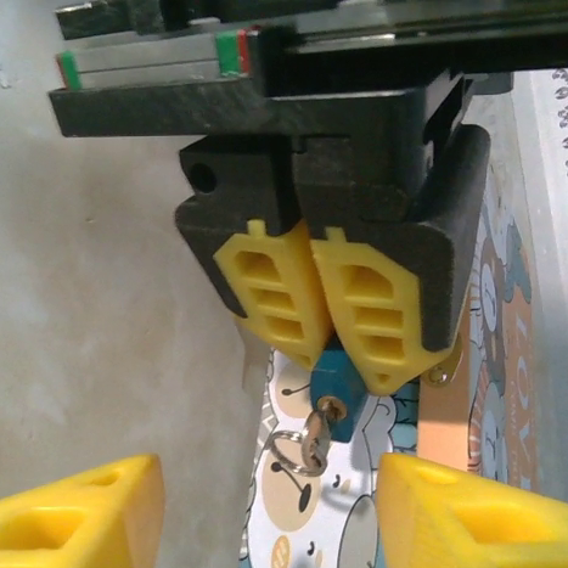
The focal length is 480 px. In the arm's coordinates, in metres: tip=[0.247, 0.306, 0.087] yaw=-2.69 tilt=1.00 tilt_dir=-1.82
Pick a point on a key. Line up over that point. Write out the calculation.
Key: pixel (315, 428)
Where the gripper would land: (89, 456)
Error right in the picture ≈ 0.023 m
Error up in the picture ≈ 0.009 m
Picture right, in the arm's axes = (cos(yaw), sin(yaw)) = (cos(-2.69), sin(-2.69)) = (-0.900, -0.436)
Picture up, in the arm's axes = (-sin(yaw), cos(yaw)) = (0.436, -0.900)
Move = error right * picture right + error up * picture up = 0.023 * (-0.900, -0.436) + 0.009 * (0.436, -0.900) = (-0.017, -0.018) m
Goal = tip + move = (0.247, 0.306) + (-0.017, -0.018) = (0.230, 0.288) m
Distance to move = sqrt((-0.017)^2 + (-0.018)^2) = 0.025 m
Already lined up (within 0.02 m)? 0.025 >= 0.02, so no
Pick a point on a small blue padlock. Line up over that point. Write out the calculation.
Small blue padlock: pixel (338, 376)
Where the gripper would land: (89, 456)
Error right in the picture ≈ 0.024 m
Error up in the picture ≈ 0.022 m
Picture right, in the arm's axes = (cos(yaw), sin(yaw)) = (cos(-2.69), sin(-2.69)) = (-0.900, -0.436)
Picture up, in the arm's axes = (-sin(yaw), cos(yaw)) = (0.436, -0.900)
Move = error right * picture right + error up * picture up = 0.024 * (-0.900, -0.436) + 0.022 * (0.436, -0.900) = (-0.012, -0.030) m
Goal = tip + move = (0.247, 0.306) + (-0.012, -0.030) = (0.235, 0.276) m
Distance to move = sqrt((-0.012)^2 + (-0.030)^2) = 0.032 m
Already lined up (within 0.02 m)? 0.032 >= 0.02, so no
